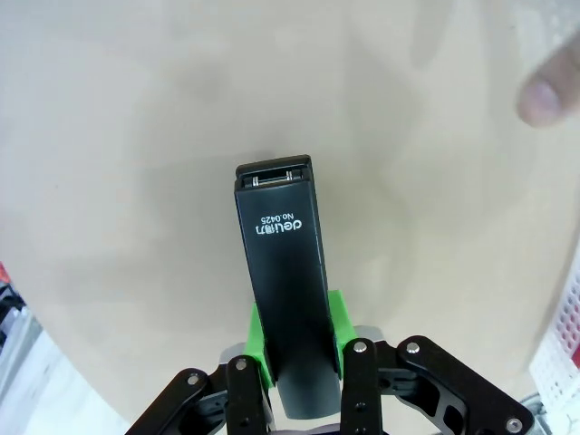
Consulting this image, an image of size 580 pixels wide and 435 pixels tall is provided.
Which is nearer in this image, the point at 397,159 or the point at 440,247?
the point at 397,159

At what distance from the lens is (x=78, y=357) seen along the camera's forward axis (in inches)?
8.74

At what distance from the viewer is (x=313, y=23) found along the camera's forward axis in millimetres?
124

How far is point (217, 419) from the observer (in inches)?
3.99

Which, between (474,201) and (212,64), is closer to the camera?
(212,64)

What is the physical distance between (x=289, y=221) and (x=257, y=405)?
0.200 ft

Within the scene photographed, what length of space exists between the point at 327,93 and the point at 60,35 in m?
0.136

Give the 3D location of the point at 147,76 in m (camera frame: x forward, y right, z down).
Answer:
(0.130, -0.066, -0.067)

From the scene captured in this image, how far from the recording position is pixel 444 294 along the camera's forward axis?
0.205m

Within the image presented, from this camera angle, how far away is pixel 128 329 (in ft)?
0.673

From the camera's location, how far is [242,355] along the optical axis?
0.112 meters

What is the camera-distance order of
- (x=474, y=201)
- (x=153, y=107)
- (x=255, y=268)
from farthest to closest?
(x=474, y=201) > (x=153, y=107) > (x=255, y=268)

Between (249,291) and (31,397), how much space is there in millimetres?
1354

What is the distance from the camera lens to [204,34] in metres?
0.124

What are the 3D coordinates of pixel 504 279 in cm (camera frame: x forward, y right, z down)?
(20.4, 15.6, 4.1)

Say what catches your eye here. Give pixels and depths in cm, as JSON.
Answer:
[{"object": "stapler", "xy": [285, 282], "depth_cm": 11.7}]

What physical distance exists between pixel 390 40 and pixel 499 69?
0.064m

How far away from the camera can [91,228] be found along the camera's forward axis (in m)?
0.165
